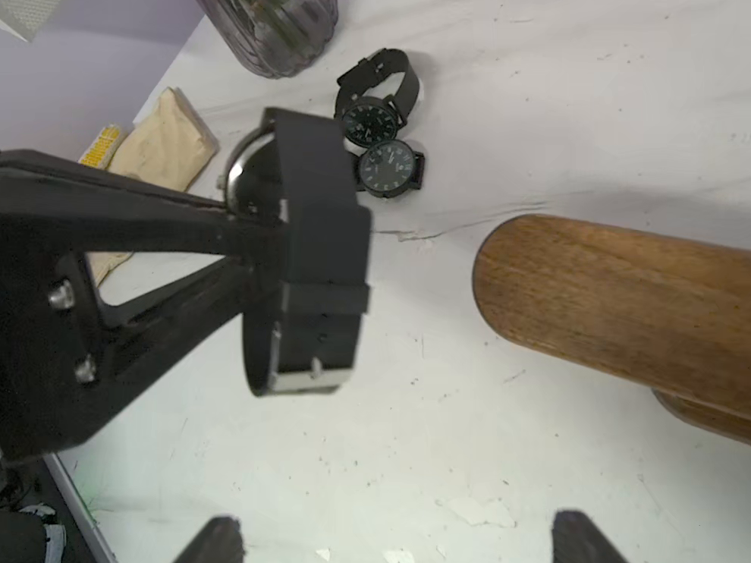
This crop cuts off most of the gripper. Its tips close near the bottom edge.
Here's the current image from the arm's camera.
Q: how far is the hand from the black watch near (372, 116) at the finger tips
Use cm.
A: Measured at the fingertips, my distance to the black watch near (372, 116) is 29.1cm.
